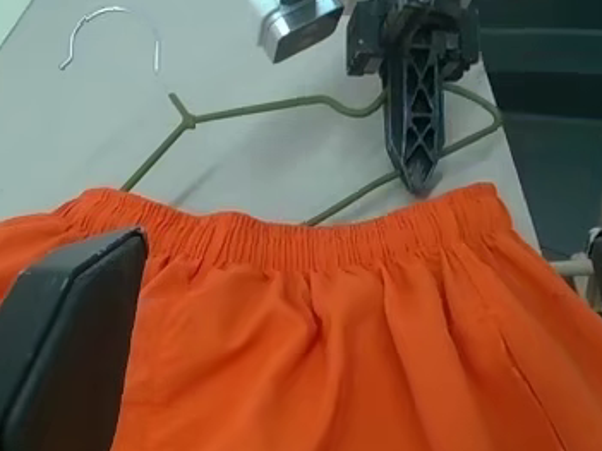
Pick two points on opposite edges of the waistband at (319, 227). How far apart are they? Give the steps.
Actual size: about 21.4 cm
Opposite edges: (74, 231), (510, 225)
Size in pixels = sqrt((510 - 74)^2 + (231 - 225)^2) = 436 px
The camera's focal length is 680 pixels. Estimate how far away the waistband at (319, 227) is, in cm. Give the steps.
Depth = focal length * actual size / size in pixels = 680 * 21.4 / 436 = 33.4 cm
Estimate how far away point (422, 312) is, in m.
0.278
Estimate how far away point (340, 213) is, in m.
0.367
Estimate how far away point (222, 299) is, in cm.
29.2
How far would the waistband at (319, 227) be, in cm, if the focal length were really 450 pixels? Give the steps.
Depth = focal length * actual size / size in pixels = 450 * 21.4 / 436 = 22.1 cm
